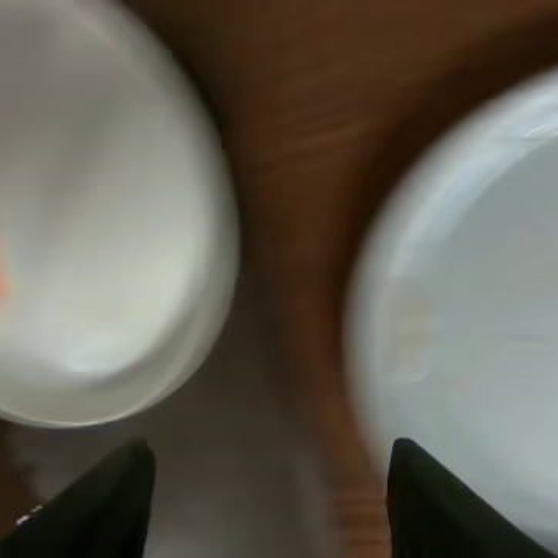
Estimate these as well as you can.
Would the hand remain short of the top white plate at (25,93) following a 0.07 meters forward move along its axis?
yes
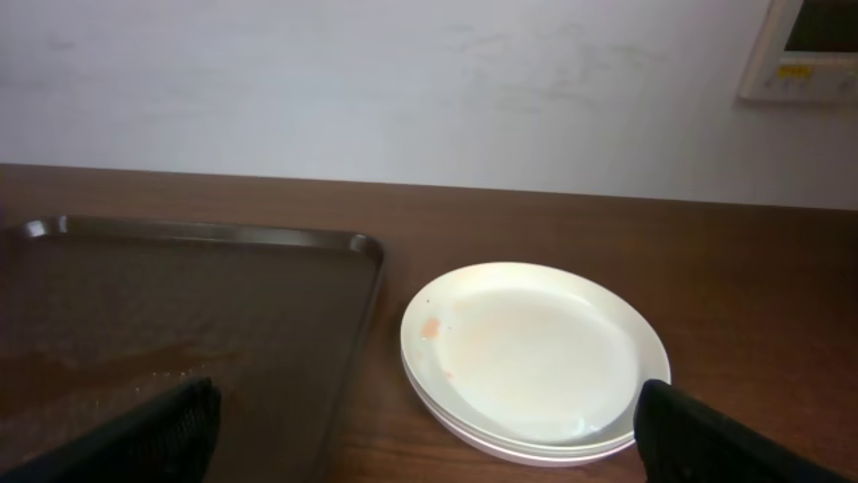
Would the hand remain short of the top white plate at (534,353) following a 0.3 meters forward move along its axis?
no
